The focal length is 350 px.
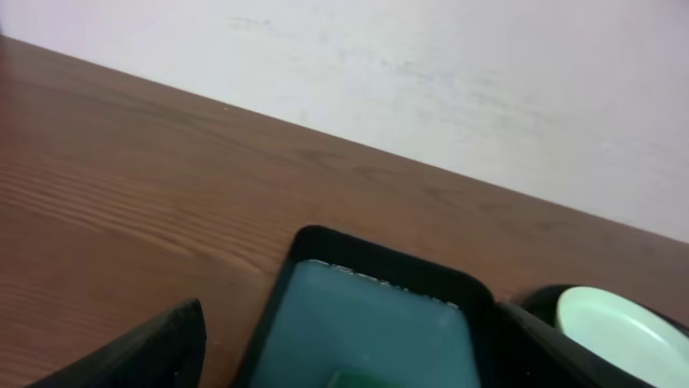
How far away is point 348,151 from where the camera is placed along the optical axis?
567 millimetres

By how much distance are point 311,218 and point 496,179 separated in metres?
0.40

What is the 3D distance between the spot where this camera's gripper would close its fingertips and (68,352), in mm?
214

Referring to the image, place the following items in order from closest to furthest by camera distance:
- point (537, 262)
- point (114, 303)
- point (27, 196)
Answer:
1. point (114, 303)
2. point (27, 196)
3. point (537, 262)

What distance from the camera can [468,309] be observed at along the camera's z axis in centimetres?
34.4

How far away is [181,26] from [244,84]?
116 mm

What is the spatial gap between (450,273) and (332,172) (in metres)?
0.23

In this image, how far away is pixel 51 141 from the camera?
0.36 metres

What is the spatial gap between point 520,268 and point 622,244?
324mm

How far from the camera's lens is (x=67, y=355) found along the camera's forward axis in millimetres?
210

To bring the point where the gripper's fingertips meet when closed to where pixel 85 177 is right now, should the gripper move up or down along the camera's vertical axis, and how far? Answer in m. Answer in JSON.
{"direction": "up", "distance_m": 0.051}

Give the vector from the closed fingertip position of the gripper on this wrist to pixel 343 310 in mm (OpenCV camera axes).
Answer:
(-1, 66, 205)

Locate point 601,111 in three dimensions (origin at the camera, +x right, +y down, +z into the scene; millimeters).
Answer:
(421, -138, 570)

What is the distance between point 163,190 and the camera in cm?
35.5

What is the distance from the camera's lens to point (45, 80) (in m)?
0.45

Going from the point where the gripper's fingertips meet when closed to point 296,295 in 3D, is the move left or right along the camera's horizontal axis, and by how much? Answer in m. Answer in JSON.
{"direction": "left", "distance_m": 0.041}

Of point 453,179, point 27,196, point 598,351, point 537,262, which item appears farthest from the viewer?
point 453,179

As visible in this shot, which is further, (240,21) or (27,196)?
(240,21)

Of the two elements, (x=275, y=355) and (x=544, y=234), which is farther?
(x=544, y=234)

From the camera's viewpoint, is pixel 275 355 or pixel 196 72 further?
pixel 196 72

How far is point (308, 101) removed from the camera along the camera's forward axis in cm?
56.2

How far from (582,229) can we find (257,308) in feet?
1.96

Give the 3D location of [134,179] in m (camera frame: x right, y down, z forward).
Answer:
(-0.217, -0.016, 0.354)

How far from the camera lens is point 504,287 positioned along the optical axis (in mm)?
404

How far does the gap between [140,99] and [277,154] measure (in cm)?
21.1

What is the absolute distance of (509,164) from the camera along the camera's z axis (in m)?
0.62

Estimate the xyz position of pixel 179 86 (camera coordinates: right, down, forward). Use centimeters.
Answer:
(-26.5, -17.2, 55.0)
